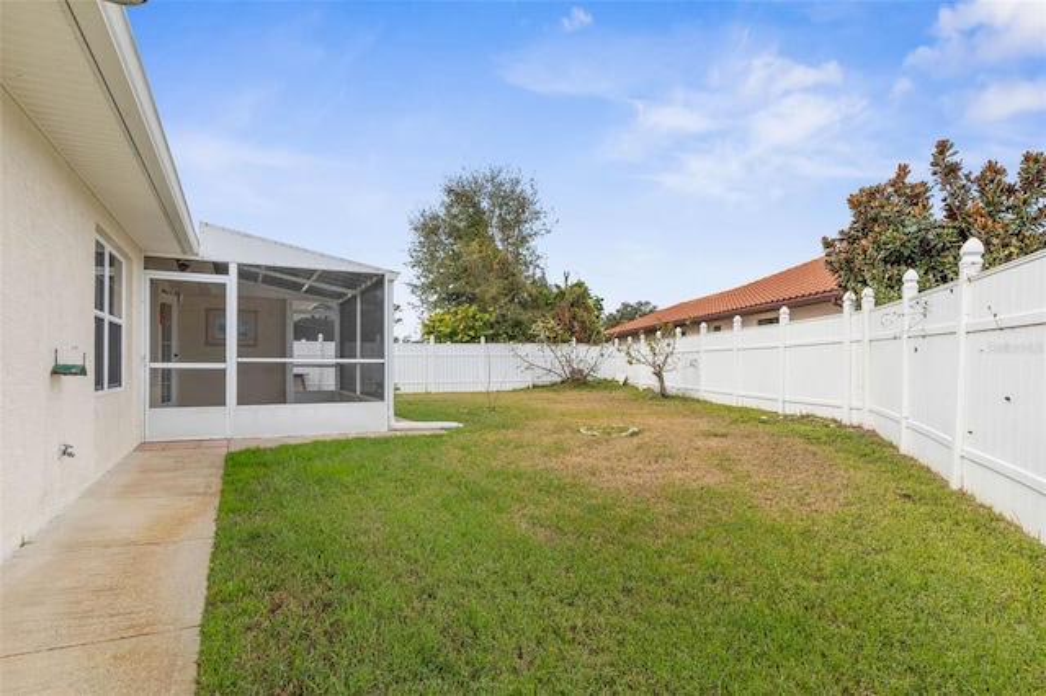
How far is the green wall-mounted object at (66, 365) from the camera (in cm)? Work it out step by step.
Opposite edges: (50, 369), (87, 369)
Real size ≈ 28.8 cm
Size in the image = 87 - 50 = 37 px
Focal length ≈ 570 px
Depth = focal length · real size / size in the image = 570 · 28.8 / 37 = 443.7 cm
